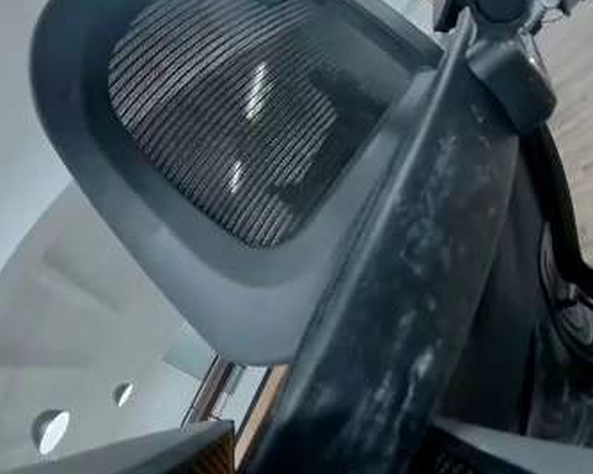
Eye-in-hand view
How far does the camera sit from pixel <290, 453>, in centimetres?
6.8 centimetres
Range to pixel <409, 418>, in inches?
2.9 inches
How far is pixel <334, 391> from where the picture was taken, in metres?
0.075 metres
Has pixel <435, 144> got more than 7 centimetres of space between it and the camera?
yes
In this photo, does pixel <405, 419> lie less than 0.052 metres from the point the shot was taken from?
no
